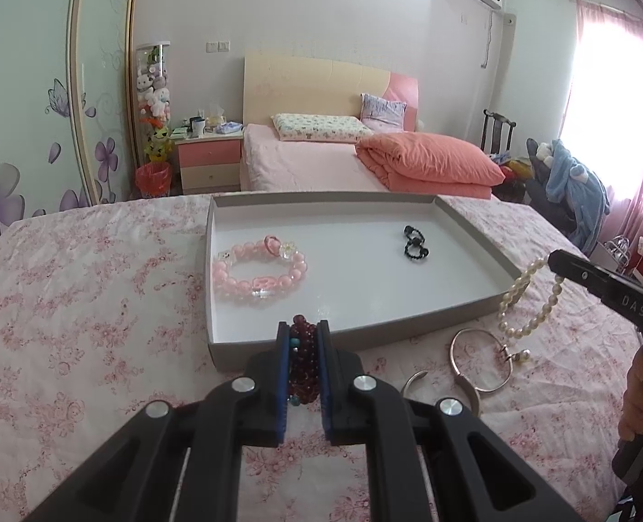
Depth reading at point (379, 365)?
around 20 cm
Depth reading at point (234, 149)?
around 173 cm
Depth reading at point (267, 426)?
around 6 cm
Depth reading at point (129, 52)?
around 123 cm
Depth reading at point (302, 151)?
around 153 cm
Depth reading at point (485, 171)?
around 123 cm
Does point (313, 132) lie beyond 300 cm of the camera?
no
